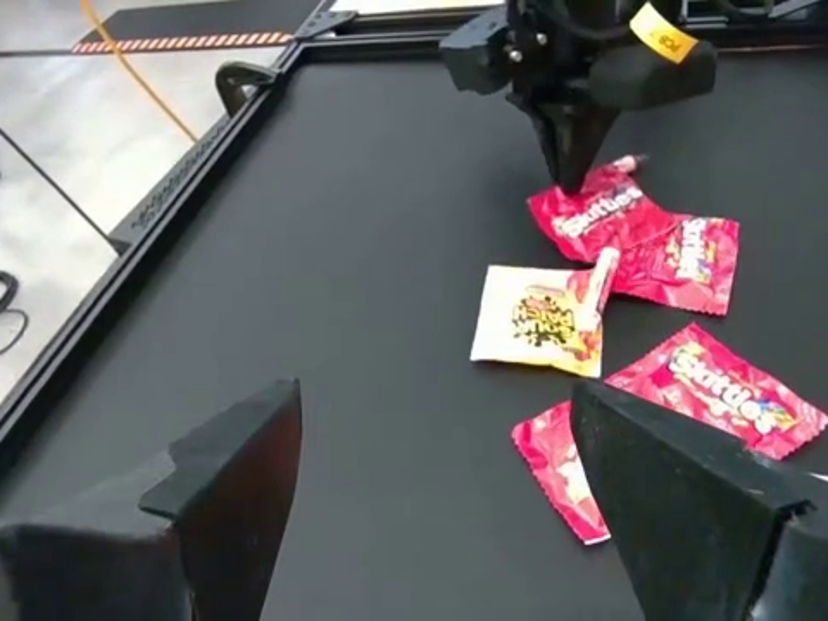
Q: Which side would I find the red packet at (690, 376) on relative to my fingers, left or right?
(1) left
(2) right
A: (2) right
Q: The red packet at (690, 376): still ahead of the fingertips after they advance 8 cm in the direction they face?
(1) No
(2) Yes
A: (2) Yes
